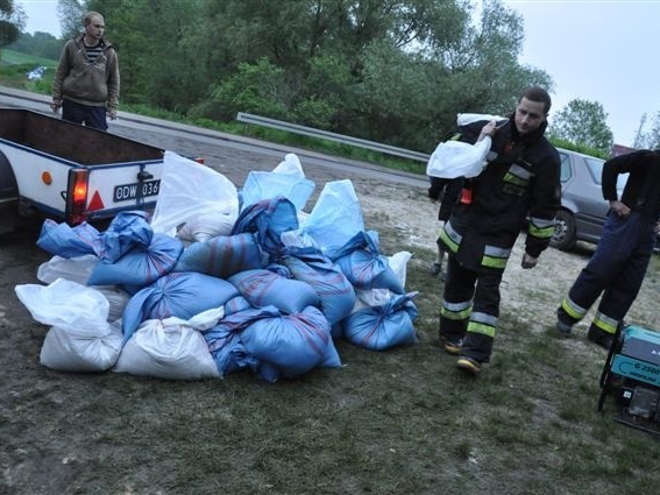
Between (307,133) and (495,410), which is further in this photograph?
(307,133)

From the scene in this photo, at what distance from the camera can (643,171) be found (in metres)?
4.66

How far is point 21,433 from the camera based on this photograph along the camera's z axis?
256cm

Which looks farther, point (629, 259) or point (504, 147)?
point (629, 259)

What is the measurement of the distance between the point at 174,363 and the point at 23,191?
2.21m

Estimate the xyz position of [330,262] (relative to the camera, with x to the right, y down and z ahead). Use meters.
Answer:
(0.00, 0.10, 4.04)

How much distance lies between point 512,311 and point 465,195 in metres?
2.01

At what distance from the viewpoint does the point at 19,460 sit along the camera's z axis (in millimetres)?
2395

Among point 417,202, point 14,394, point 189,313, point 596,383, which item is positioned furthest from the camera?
point 417,202

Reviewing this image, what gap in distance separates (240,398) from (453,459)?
3.61 feet

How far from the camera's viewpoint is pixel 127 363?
3.14m

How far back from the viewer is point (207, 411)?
292cm

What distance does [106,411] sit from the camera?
2803 millimetres

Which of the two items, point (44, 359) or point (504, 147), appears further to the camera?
point (504, 147)

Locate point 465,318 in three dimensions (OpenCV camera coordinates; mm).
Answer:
(938, 493, 4126)

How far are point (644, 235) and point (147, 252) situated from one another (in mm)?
3742

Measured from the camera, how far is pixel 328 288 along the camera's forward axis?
3.82 meters

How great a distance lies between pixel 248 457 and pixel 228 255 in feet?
4.54

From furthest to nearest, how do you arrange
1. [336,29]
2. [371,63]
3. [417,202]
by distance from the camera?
[336,29] → [371,63] → [417,202]

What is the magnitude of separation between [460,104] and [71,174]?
19.6 m

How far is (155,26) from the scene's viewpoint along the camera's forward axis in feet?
122

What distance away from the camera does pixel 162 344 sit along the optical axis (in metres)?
3.12

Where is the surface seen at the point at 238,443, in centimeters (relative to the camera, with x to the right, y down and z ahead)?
(-41, 88, 270)
